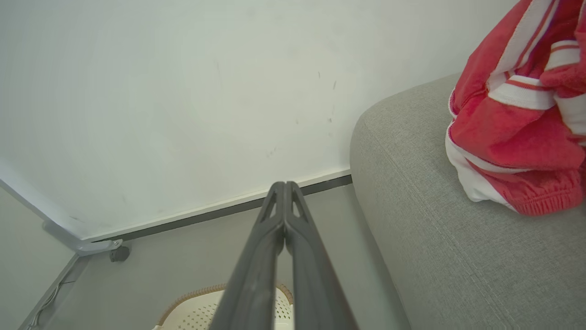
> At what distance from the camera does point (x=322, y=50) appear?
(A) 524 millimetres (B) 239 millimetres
(A)
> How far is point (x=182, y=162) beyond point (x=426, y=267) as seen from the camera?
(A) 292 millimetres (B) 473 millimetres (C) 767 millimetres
(B)
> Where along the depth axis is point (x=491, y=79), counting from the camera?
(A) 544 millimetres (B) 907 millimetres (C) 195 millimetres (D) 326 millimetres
(C)
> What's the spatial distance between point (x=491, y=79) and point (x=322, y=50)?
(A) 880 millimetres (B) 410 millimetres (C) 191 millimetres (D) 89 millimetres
(B)
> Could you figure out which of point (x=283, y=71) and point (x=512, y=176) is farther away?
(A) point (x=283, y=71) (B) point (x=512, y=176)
(A)
